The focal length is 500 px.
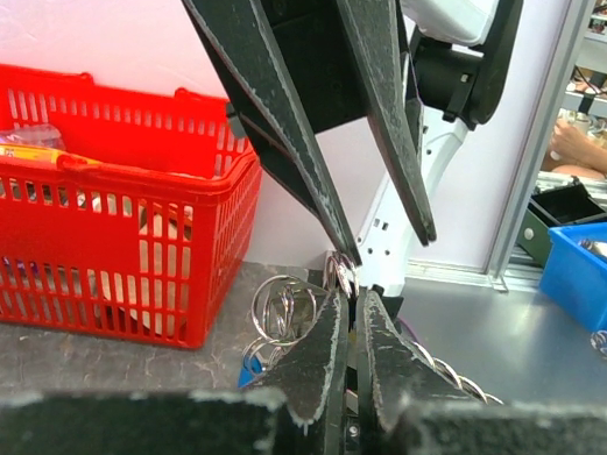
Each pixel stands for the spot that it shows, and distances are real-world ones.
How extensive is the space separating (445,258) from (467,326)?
166 millimetres

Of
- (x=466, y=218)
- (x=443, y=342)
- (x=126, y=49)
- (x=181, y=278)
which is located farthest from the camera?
(x=466, y=218)

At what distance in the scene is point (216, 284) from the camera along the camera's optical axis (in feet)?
2.017

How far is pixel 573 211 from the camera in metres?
0.976

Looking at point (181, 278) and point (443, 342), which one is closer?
point (181, 278)

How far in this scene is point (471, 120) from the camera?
19.08 inches

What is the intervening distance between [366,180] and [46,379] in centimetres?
50.3

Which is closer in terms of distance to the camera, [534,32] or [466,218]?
[534,32]

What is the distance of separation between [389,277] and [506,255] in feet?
1.395

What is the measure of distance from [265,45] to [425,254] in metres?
0.741

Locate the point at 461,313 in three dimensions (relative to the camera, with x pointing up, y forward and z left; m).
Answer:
(-0.133, 0.751, -0.245)

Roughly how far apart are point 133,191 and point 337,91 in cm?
34.9

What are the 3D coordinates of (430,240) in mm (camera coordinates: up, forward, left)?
(-4, 161, -42)

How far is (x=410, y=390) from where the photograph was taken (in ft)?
0.252

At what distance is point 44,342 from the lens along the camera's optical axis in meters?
0.625

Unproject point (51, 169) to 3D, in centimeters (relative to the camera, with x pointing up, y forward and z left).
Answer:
(5.4, 49.7, 23.2)

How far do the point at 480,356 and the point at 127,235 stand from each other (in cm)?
47.1

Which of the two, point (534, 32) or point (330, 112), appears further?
point (534, 32)

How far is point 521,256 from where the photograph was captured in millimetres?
924

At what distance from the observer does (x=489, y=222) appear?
821 mm

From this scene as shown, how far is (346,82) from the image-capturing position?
0.200 m

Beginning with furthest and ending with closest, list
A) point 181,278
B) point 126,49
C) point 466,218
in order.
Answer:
point 466,218
point 126,49
point 181,278

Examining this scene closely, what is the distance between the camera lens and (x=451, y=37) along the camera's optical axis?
44.7 cm
